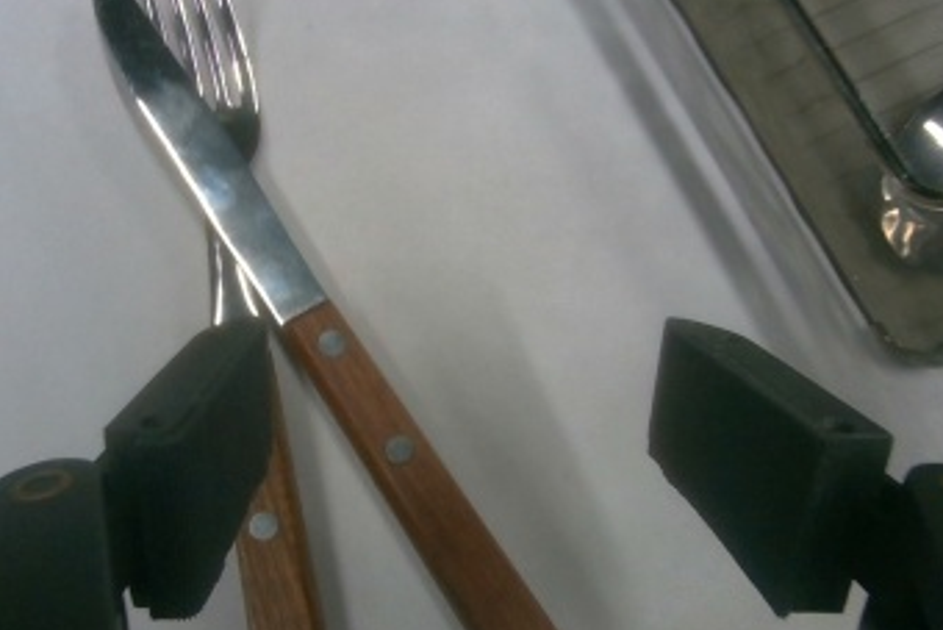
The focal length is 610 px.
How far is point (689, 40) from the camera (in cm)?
15.9
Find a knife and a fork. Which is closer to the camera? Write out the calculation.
Knife: at (503, 617), depth ≈ 12.0 cm
Fork: at (198, 26), depth ≈ 16.0 cm
Compare the depths: 12.0 < 16.0
Closer: knife
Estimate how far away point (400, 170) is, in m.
0.154
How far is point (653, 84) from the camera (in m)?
0.157
